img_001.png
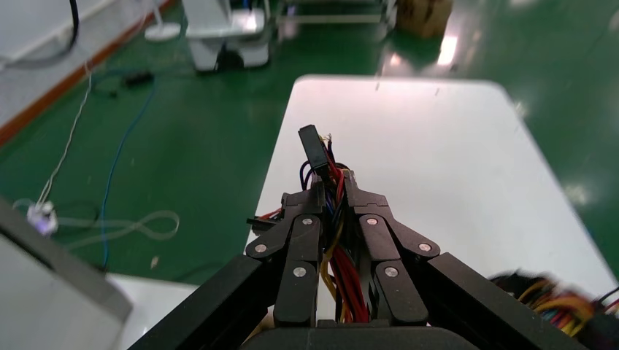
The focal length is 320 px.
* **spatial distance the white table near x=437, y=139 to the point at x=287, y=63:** 7ft
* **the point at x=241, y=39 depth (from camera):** 8ft
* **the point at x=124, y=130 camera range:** 7ft
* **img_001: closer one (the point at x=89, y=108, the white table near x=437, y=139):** The white table near x=437, y=139
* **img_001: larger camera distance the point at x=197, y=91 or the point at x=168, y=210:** The point at x=197, y=91
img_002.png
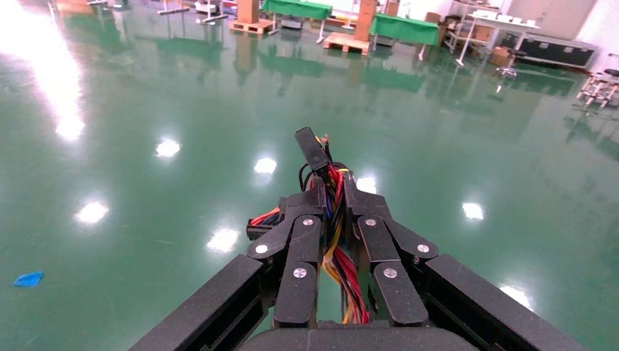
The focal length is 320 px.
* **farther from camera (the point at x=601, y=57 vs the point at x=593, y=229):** The point at x=601, y=57
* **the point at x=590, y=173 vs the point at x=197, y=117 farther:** The point at x=590, y=173
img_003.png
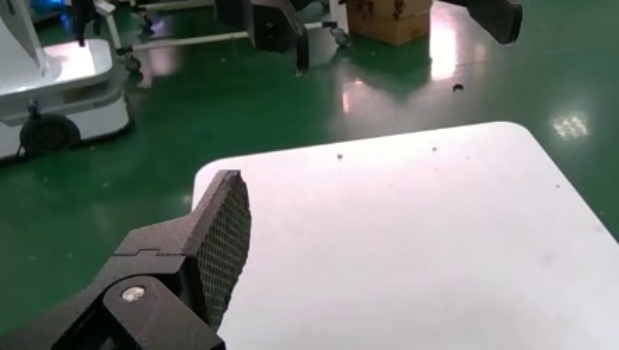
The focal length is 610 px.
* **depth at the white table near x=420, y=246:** 3ft
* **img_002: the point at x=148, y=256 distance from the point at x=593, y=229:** 10ft
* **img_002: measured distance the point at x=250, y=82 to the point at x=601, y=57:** 29ft
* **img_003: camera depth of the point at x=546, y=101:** 8ft
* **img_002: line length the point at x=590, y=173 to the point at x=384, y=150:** 8ft
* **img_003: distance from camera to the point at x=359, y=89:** 10ft
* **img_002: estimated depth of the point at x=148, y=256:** 5ft
